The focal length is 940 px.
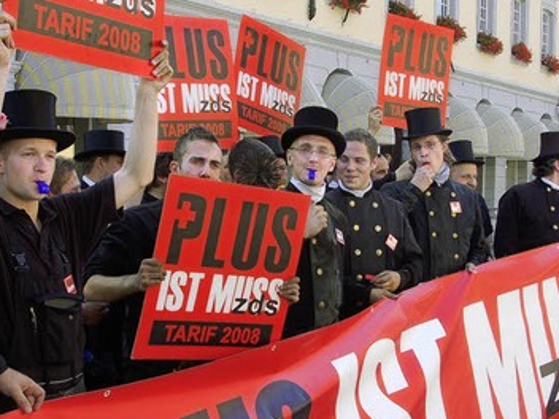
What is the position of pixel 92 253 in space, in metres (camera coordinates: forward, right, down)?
(4.20, -0.84, 0.20)

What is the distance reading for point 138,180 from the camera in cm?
397

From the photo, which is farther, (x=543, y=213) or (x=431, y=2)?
(x=431, y=2)

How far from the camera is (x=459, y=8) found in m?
23.3

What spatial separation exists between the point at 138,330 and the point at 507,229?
3788 millimetres

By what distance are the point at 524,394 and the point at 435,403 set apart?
0.95 m

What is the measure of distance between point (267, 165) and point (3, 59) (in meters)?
1.43

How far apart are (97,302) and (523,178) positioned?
27.3 m

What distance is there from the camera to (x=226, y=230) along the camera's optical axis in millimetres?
3707

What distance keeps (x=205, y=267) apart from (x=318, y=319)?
0.90 m

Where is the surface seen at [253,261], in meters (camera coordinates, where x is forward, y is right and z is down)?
(3.83, -0.11, 0.21)

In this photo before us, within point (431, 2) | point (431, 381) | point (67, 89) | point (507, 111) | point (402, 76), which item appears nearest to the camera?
point (431, 381)

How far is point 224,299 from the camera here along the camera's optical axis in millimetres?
3775

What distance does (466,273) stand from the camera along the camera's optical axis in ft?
16.5

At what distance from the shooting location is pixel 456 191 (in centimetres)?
624

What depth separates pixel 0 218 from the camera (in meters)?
3.38

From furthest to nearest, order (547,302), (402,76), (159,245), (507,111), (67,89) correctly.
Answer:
(507,111) → (67,89) → (402,76) → (547,302) → (159,245)

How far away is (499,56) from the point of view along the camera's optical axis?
85.0 feet

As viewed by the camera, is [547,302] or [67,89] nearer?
[547,302]

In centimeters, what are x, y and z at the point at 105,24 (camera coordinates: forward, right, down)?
(382, -71, -75)

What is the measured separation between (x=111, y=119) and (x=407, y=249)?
7.43 metres

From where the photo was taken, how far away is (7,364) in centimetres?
324
